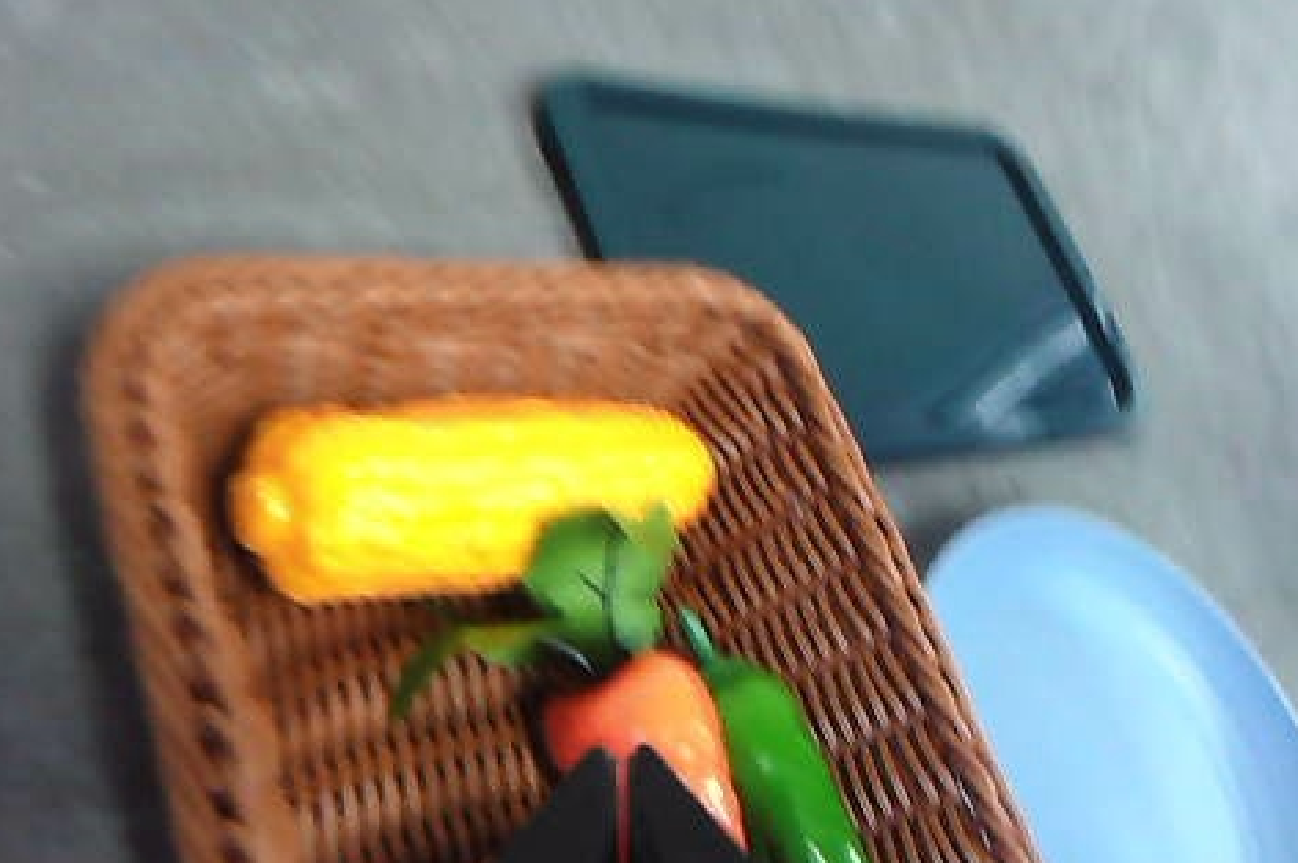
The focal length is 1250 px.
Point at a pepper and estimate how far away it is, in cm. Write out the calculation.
Location: (796, 814)
Endpoints: (748, 826), (836, 787)
Apparent size = √((836 − 748)² + (826 − 787)²) = 96 px
Physical size ≈ 2.4 cm
Depth = focal length × physical size / apparent size = 1250 × 2.4 / 96 = 31.2 cm
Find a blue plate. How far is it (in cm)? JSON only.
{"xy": [1148, 740], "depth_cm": 45.7}
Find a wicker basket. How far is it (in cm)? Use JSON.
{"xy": [323, 814], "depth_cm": 28.2}
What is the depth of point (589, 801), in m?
0.112
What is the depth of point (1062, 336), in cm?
54.9
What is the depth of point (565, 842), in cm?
10.3
